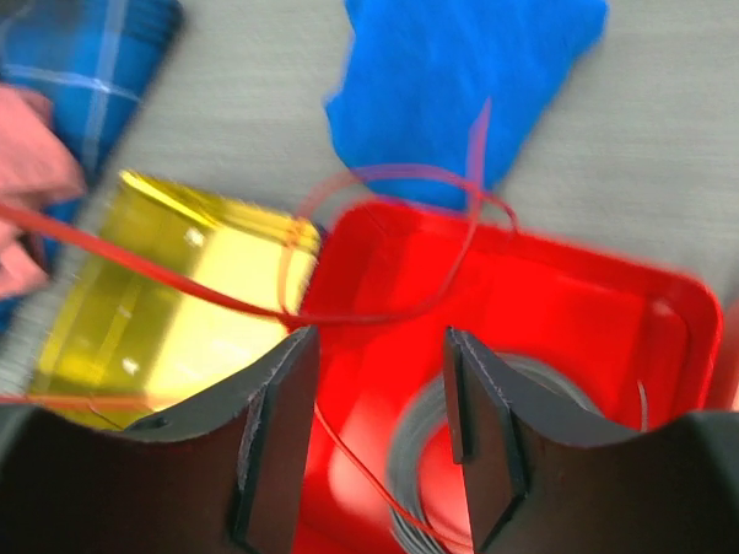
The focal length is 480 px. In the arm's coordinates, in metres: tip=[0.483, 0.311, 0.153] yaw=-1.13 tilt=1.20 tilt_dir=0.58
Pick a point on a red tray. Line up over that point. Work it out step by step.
Red tray: pixel (616, 322)
Spot straight below the gripper: (462, 383)
Offset right in the picture ≈ 0.082 m
Offset up in the picture ≈ 0.029 m
Picture right, in the arm's axes = (cos(yaw), sin(yaw)) = (cos(-1.13), sin(-1.13)) = (0.427, -0.904)
Picture up, in the arm's axes = (-sin(yaw), cos(yaw)) = (0.904, 0.427)
Move = offset right * picture right + offset up * picture up = 0.082 * (0.427, -0.904) + 0.029 * (0.904, 0.427) = (0.061, -0.062) m
Target = tip + move = (0.483, 0.311) + (0.061, -0.062) = (0.544, 0.249) m
Length of the move = sqrt(0.061^2 + (-0.062)^2) = 0.087 m
Lined up already (within 0.02 m)? 0.087 >= 0.02, so no
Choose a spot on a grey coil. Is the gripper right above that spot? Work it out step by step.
Grey coil: pixel (422, 419)
Spot straight below the gripper: (462, 383)
Offset right in the picture ≈ -0.021 m
Offset up in the picture ≈ -0.019 m
Picture right, in the arm's axes = (cos(yaw), sin(yaw)) = (cos(-1.13), sin(-1.13)) = (0.427, -0.904)
Picture up, in the arm's axes = (-sin(yaw), cos(yaw)) = (0.904, 0.427)
Move = offset right * picture right + offset up * picture up = -0.021 * (0.427, -0.904) + (-0.019) * (0.904, 0.427) = (-0.026, 0.011) m
Target = tip + move = (0.483, 0.311) + (-0.026, 0.011) = (0.457, 0.322) m
Length of the move = sqrt((-0.026)^2 + 0.011^2) = 0.028 m
Lined up (within 0.02 m)? 0.028 >= 0.02, so no
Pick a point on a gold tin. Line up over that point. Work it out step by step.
Gold tin: pixel (134, 345)
Spot straight below the gripper: (462, 383)
Offset right in the picture ≈ -0.236 m
Offset up in the picture ≈ 0.032 m
Picture right, in the arm's axes = (cos(yaw), sin(yaw)) = (cos(-1.13), sin(-1.13)) = (0.427, -0.904)
Picture up, in the arm's axes = (-sin(yaw), cos(yaw)) = (0.904, 0.427)
Move = offset right * picture right + offset up * picture up = -0.236 * (0.427, -0.904) + 0.032 * (0.904, 0.427) = (-0.072, 0.227) m
Target = tip + move = (0.483, 0.311) + (-0.072, 0.227) = (0.411, 0.538) m
Length of the move = sqrt((-0.072)^2 + 0.227^2) = 0.238 m
Lined up already (within 0.02 m)? 0.238 >= 0.02, so no
